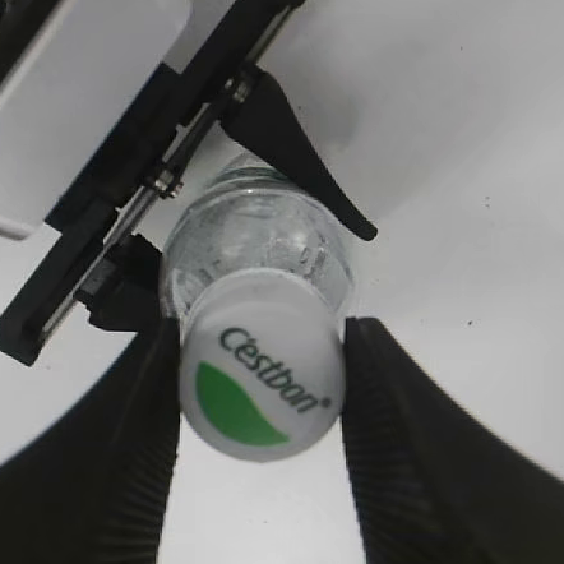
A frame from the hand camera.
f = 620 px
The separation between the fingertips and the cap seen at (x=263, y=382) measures 0.3 in.
